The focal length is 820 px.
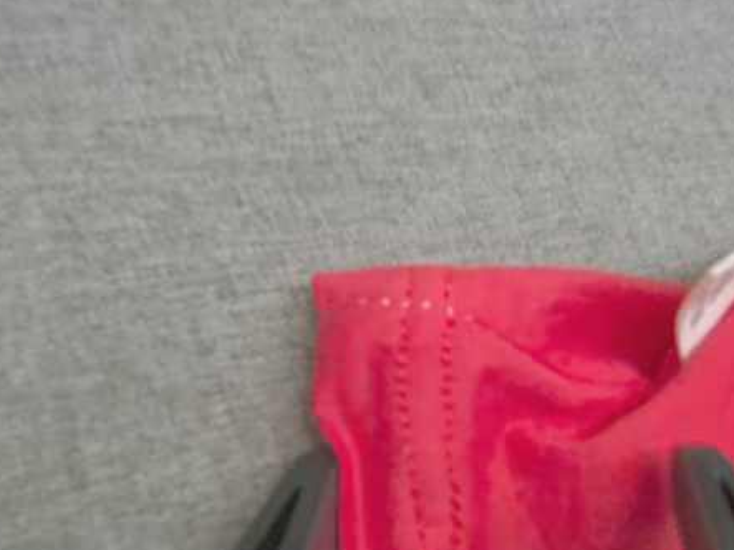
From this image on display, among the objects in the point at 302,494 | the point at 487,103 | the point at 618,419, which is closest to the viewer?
the point at 302,494

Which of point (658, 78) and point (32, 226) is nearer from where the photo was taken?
point (32, 226)

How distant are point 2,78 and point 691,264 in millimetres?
114

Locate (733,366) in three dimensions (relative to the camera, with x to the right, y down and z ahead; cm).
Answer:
(6.1, 1.5, 12.9)

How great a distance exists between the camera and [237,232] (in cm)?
12.1

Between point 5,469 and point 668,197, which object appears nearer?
point 5,469

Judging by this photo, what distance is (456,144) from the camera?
0.462 ft

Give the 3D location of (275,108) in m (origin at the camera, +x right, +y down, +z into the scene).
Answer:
(-0.013, -0.025, 0.132)

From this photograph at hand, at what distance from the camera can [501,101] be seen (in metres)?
0.149

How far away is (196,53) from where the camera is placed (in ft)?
0.432

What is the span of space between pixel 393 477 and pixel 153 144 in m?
0.057

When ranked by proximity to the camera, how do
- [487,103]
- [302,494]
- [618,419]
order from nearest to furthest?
[302,494] < [618,419] < [487,103]

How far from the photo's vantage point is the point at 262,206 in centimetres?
12.4

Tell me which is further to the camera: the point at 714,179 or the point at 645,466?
the point at 714,179

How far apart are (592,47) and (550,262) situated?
53mm

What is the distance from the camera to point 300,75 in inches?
5.37

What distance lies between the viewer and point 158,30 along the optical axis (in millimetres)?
131

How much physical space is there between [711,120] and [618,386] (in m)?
0.078

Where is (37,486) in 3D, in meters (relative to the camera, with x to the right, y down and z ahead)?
(-0.037, 0.024, 0.100)

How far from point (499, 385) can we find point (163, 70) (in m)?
0.067

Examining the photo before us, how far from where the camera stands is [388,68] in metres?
0.143

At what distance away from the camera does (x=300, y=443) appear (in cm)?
11.1
